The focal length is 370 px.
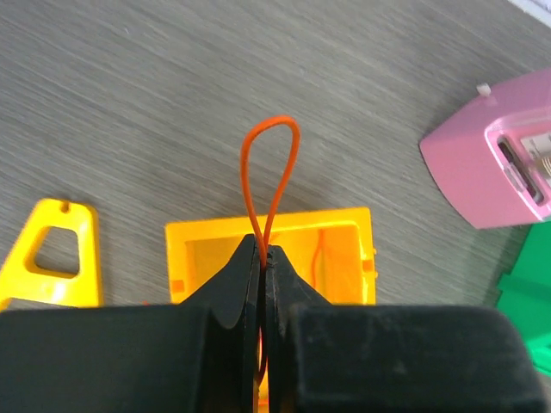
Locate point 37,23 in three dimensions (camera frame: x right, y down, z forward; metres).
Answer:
(-0.169, -0.130, 0.261)

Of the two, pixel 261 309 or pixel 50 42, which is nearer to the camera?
pixel 261 309

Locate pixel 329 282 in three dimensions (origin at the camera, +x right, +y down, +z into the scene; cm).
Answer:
(4.0, 5.7, 28.0)

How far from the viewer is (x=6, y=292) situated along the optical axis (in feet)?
0.803

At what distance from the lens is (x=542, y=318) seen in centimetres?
27.0

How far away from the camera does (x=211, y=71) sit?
282 millimetres

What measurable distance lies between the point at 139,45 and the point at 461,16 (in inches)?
10.51

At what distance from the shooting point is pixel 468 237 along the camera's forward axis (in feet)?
1.049

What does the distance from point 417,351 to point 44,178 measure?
0.293 meters

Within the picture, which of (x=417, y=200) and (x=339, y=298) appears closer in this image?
(x=339, y=298)

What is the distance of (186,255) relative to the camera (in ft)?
0.674

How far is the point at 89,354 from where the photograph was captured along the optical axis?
0.031 metres

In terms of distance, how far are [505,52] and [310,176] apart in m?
0.208

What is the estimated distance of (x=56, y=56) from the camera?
263 mm

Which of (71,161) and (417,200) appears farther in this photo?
(417,200)

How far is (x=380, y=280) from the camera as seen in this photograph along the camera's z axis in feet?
1.007

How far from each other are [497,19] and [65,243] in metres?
0.397

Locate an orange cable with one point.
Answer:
(272,119)
